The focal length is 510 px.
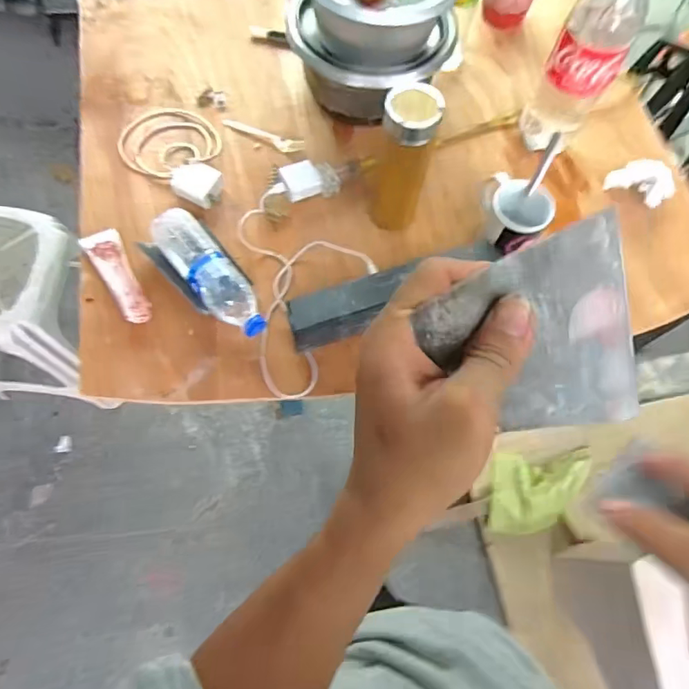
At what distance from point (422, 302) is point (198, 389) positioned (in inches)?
19.69

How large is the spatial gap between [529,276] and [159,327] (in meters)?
0.570

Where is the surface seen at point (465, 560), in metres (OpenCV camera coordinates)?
(0.301, 0.538, 1.257)

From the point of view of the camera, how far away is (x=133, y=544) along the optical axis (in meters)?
1.346

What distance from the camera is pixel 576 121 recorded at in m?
0.792

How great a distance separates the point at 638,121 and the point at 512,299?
2.918 feet

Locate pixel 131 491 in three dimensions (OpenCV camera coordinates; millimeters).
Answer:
(-566, 392, 1352)

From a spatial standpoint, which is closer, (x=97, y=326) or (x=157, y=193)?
(x=97, y=326)

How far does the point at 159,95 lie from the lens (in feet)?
2.742

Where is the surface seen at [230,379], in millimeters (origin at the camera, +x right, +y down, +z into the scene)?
(-150, 46, 669)

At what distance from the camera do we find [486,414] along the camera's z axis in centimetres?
20.5

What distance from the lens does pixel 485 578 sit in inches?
48.52

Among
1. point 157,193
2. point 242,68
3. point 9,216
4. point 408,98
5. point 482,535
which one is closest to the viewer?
point 408,98

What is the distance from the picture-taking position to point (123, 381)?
66.0 centimetres

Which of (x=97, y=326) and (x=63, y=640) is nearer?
(x=97, y=326)

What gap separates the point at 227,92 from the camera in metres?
0.849

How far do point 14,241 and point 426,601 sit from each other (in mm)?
1229

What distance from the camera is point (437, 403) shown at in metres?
0.209

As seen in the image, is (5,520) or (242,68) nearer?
(242,68)

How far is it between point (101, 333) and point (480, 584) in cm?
105.1

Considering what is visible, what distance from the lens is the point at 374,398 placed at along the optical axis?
0.224 metres

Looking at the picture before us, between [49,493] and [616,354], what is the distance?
1458 mm

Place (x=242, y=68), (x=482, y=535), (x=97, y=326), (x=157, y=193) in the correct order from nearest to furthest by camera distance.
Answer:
(x=97, y=326) → (x=157, y=193) → (x=242, y=68) → (x=482, y=535)
